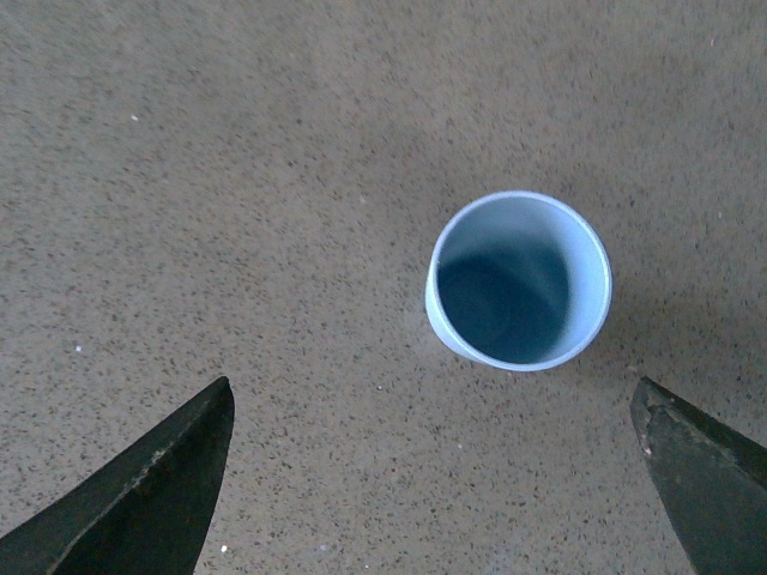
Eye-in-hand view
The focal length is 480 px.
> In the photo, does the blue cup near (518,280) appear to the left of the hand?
No.
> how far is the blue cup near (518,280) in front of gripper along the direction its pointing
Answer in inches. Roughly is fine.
7 inches.
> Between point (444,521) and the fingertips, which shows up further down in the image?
Point (444,521).
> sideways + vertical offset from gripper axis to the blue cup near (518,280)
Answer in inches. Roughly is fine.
3 inches to the right, 3 inches down.
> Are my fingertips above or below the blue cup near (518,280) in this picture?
Below.
